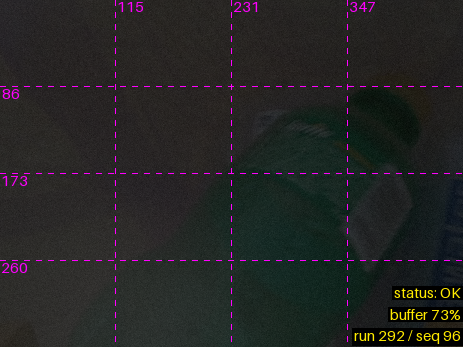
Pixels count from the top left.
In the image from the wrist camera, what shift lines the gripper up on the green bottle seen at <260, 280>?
0.3 inches to the right, 0.1 inches up
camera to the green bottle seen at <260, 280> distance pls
4.2 inches
